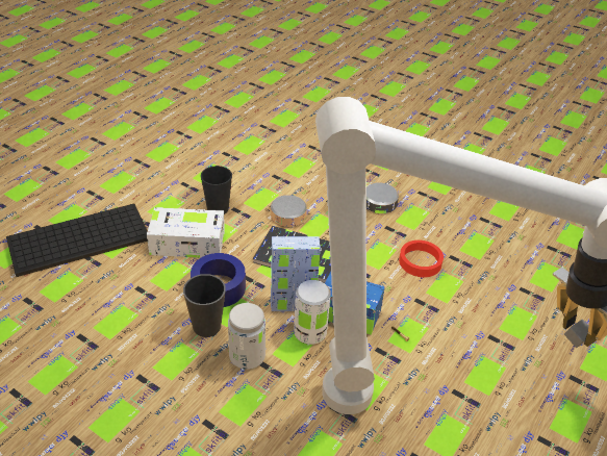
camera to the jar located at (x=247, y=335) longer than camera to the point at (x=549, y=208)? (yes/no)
yes
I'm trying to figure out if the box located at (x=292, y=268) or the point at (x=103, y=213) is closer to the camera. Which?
the box located at (x=292, y=268)
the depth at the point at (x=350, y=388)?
about 126 cm
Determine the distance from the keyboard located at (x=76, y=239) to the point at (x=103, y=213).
about 10 cm
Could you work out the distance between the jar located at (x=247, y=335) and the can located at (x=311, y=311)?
about 13 cm
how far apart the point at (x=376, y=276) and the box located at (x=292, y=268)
about 25 cm
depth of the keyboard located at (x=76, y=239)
about 158 cm
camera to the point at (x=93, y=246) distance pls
about 157 cm
